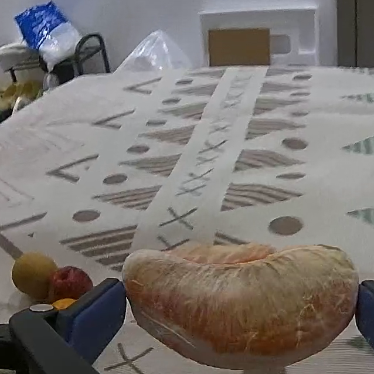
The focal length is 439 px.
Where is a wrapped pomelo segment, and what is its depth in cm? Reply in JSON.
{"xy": [241, 304], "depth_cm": 11.0}
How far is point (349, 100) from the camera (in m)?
0.372
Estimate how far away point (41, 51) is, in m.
1.623
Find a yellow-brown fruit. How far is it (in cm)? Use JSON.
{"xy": [33, 275], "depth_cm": 21.1}
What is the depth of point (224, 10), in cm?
160.5
